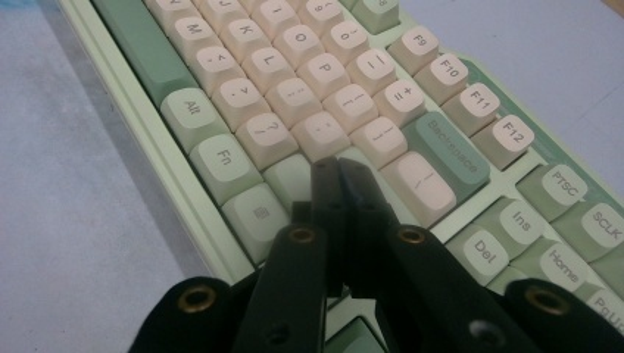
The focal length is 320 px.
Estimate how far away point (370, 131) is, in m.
0.124
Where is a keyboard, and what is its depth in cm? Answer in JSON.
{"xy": [258, 86], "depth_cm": 12.9}
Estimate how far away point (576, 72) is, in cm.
22.8
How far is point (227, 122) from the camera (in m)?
0.120
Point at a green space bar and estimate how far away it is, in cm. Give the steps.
Location: (156, 63)
Endpoints: (125, 54), (162, 32)
Apparent span = √((162 - 125)² + (54 - 32)²) = 43 px
Physical span ≈ 1.7 cm
Distance from the camera = focal length · physical span / apparent span = 320 · 1.7 / 43 = 12.7 cm
